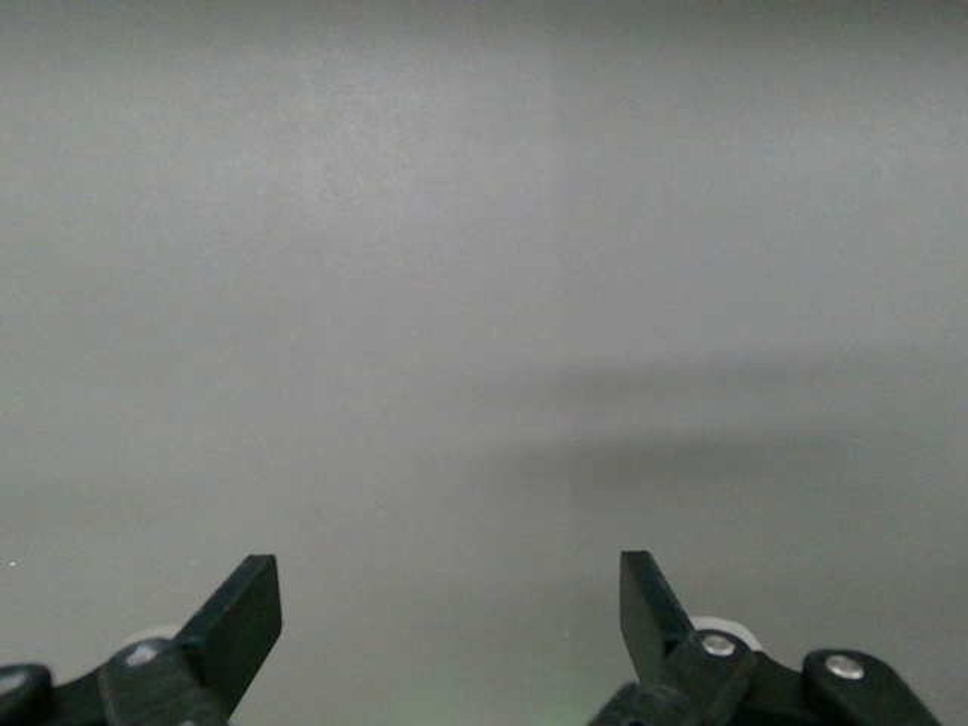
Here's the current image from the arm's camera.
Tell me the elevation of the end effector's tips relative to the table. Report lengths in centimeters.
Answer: 39.1 centimetres
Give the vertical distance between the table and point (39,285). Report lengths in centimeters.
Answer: 0.0 centimetres
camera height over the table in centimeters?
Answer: 53.8 centimetres
